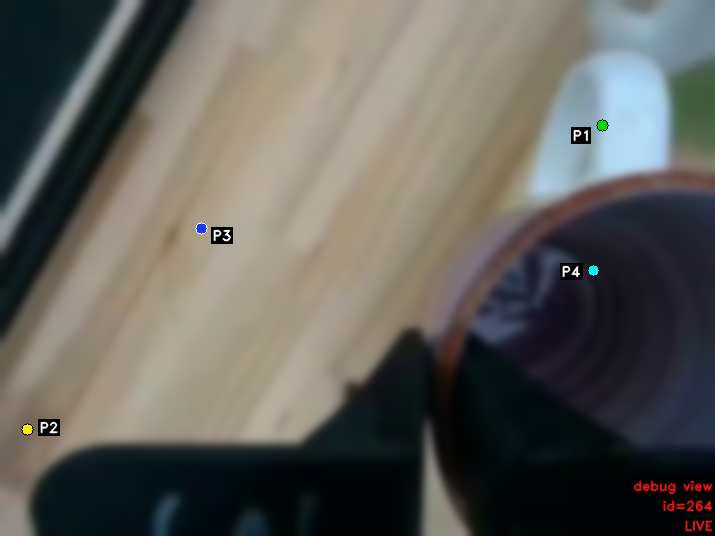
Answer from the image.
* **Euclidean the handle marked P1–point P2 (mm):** 413
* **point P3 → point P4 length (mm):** 268
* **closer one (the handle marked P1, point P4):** handle marked P1
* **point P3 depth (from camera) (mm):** 345
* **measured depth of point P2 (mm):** 359
